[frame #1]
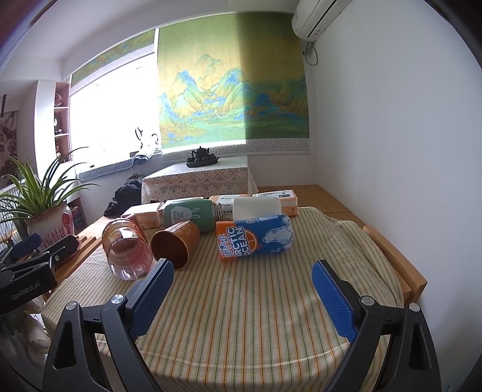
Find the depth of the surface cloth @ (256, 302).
Around 0.7 feet.
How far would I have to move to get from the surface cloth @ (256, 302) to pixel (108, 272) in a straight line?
Looks like 0.9 feet.
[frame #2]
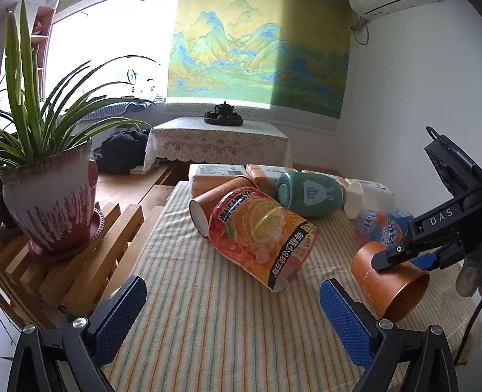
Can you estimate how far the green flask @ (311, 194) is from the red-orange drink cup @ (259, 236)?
About 0.5 feet, straight-line.
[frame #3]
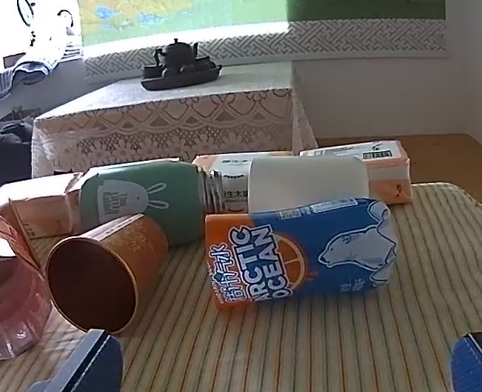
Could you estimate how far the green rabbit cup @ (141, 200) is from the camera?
I'd say 1.2 feet.
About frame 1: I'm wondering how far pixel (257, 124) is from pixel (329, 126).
About 2.2 feet.
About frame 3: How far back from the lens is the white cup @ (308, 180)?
1.2 feet or so.
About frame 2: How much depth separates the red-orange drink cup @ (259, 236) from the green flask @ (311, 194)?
by 0.4 feet
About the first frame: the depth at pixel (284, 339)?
It's roughly 0.5 feet from the lens.
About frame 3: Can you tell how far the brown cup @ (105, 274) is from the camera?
Depth: 1.0 feet.
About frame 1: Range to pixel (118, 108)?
Roughly 5.5 feet.
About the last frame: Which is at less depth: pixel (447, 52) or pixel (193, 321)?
The closer one is pixel (193, 321).
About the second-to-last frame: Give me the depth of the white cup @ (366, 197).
It's about 1.1 feet away.
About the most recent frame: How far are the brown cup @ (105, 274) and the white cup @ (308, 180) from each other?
About 0.6 feet apart.
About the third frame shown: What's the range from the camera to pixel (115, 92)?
Close to 4.5 feet.
